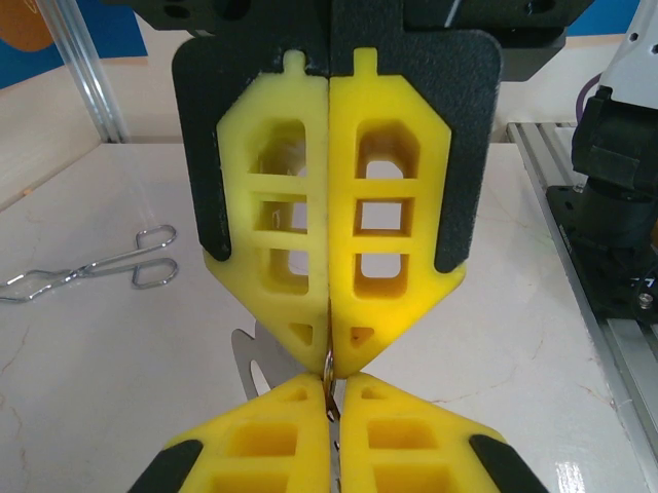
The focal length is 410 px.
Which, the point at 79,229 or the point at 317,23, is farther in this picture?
the point at 79,229

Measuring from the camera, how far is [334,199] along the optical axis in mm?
70

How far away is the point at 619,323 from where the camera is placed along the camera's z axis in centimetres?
32.3

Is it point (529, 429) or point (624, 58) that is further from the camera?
point (624, 58)

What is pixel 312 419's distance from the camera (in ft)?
0.232

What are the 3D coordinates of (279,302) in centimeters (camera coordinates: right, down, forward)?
(-1.0, 1.1, 8.1)

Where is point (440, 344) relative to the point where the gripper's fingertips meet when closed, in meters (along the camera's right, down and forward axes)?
(0.086, 0.043, 0.226)

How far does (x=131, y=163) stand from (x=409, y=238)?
0.675m

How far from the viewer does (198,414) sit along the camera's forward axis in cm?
29.0

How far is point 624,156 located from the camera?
0.306 m

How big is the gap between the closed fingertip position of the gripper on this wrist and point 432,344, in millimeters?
244

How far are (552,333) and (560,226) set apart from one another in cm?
14.8

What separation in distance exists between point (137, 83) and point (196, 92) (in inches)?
31.07

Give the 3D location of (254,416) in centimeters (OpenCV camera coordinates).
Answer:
(-1.3, 3.1, 7.2)

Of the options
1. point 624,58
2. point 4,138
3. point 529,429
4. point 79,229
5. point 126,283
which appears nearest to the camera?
point 529,429

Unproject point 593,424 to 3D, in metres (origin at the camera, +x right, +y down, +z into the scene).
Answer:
(0.172, 0.116, 0.260)

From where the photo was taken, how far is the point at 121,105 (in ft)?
2.499

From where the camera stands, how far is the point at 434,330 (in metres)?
0.331

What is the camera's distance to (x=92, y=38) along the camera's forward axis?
2.283 ft

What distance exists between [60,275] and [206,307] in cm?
18.2

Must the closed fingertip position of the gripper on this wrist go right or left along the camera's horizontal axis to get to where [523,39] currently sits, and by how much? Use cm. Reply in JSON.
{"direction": "right", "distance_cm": 4.3}

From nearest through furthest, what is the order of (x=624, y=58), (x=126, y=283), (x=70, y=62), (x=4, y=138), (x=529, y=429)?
(x=529, y=429) → (x=624, y=58) → (x=126, y=283) → (x=4, y=138) → (x=70, y=62)

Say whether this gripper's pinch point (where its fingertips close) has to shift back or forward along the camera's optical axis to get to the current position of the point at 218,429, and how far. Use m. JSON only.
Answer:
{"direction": "back", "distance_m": 0.025}

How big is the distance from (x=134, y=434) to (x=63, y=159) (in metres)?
0.598

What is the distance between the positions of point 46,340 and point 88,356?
0.054 metres

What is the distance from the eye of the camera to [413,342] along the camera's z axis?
323 mm
